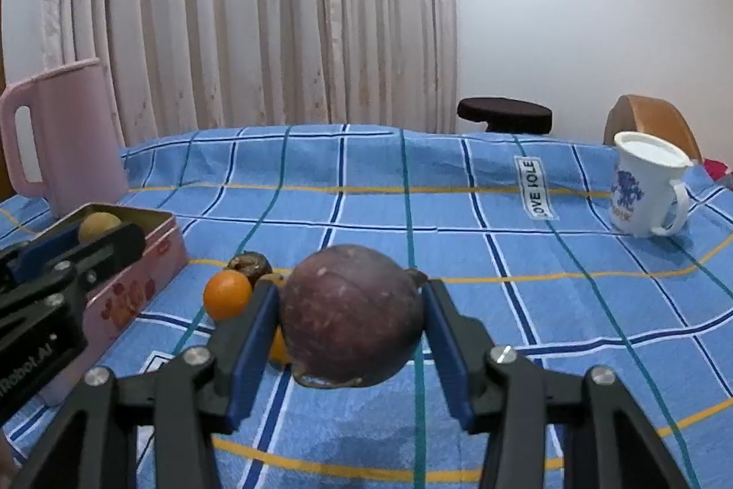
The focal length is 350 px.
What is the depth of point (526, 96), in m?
2.239
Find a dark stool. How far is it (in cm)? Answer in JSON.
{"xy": [506, 116], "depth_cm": 185.5}
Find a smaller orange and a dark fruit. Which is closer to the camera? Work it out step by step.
Smaller orange: pixel (225, 297), depth ≈ 21.7 cm
Dark fruit: pixel (350, 315), depth ≈ 9.4 cm
Depths: 9.4 < 21.7
Closer: dark fruit
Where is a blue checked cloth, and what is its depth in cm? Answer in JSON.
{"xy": [420, 193], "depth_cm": 39.8}
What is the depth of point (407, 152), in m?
0.415
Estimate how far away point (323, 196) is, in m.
0.410
